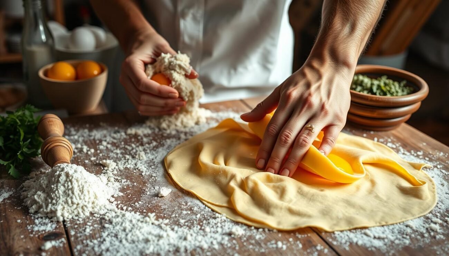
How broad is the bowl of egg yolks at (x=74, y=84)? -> Best guess: 13 cm.
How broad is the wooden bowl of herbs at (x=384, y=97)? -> Best guess: 15 cm.
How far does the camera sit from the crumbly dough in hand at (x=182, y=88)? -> It's about 109 cm away.
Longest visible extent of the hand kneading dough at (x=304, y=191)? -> 41 cm, roughly.
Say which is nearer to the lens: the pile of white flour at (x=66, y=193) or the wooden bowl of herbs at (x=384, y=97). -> That's the pile of white flour.
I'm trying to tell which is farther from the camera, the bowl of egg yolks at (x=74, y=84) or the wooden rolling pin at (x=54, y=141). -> The more distant is the bowl of egg yolks.
